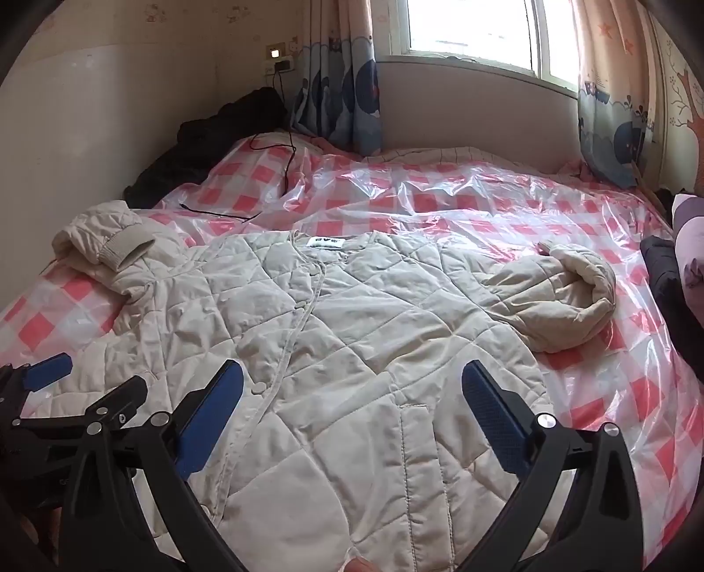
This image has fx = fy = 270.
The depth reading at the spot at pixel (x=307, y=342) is 277 millimetres.
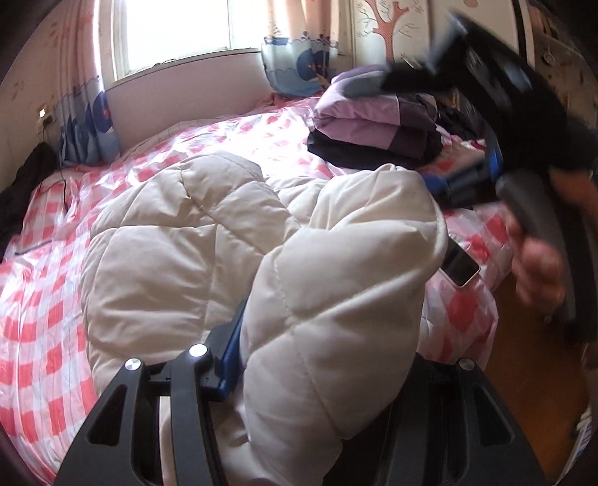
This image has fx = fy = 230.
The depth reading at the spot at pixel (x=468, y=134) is 672 millimetres.
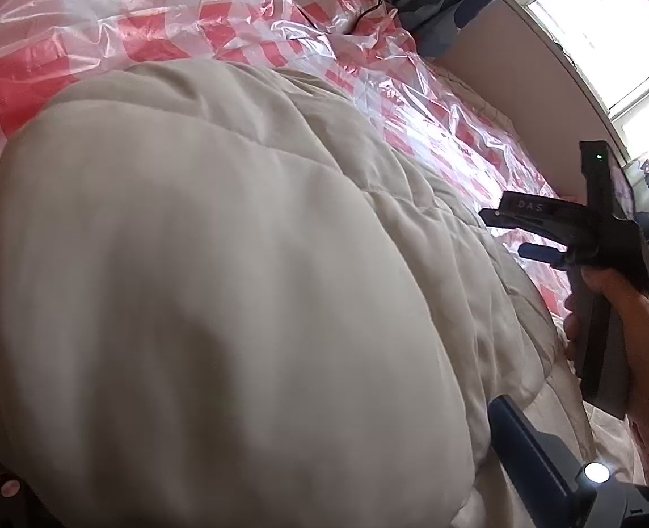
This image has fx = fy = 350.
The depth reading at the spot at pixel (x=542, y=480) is 61 millimetres.
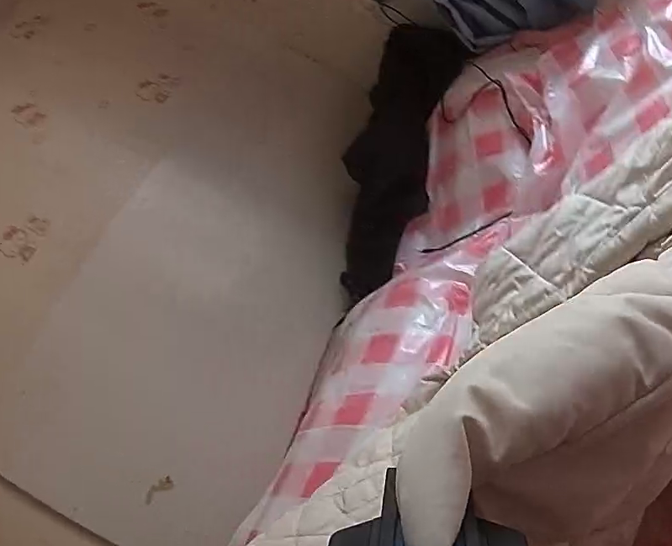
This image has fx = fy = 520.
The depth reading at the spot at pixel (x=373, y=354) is 780 millimetres.
